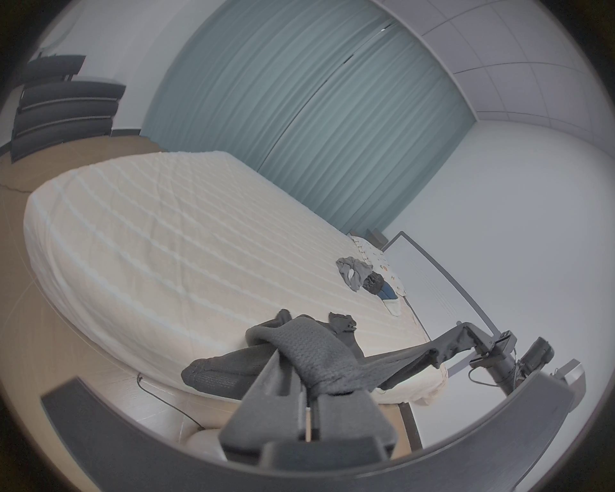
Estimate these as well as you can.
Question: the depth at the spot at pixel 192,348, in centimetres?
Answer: approximately 23.1 centimetres

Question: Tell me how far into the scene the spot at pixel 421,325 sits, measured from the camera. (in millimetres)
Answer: approximately 1066 millimetres

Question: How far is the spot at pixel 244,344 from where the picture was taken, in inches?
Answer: approximately 11.5 inches

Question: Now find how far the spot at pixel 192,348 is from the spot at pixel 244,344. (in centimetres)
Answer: approximately 10.1 centimetres

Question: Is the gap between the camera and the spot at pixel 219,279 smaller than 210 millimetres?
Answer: no

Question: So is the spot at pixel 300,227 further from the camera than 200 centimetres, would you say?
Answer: no

